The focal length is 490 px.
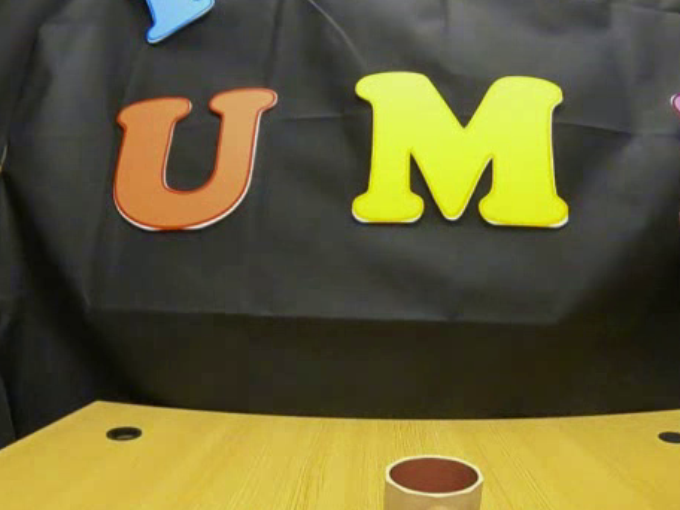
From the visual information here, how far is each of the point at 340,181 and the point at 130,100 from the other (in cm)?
43.2

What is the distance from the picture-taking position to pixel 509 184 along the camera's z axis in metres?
0.687

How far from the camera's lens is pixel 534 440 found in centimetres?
55.3

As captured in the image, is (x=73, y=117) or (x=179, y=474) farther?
(x=73, y=117)

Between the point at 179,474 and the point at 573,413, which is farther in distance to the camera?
the point at 573,413

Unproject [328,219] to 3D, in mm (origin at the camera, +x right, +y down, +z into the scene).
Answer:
(-17, -60, 712)

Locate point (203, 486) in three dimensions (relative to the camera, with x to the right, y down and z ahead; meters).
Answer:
(-0.150, 0.266, 0.428)

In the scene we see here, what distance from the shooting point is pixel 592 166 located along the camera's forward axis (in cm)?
68.2

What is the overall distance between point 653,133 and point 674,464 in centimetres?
58.6

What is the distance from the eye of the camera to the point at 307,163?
2.392 feet

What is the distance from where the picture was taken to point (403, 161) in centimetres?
71.1

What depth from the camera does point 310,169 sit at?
0.727m

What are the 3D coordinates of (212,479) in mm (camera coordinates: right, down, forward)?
(-145, 267, 449)

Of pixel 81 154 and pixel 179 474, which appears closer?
pixel 179 474

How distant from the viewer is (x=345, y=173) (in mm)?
721

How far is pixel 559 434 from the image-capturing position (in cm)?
56.9

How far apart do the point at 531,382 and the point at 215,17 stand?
0.917 m

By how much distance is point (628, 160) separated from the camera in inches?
26.13

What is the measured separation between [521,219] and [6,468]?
79.7 centimetres

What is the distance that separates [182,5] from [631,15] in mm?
868

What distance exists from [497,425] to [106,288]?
66.3cm
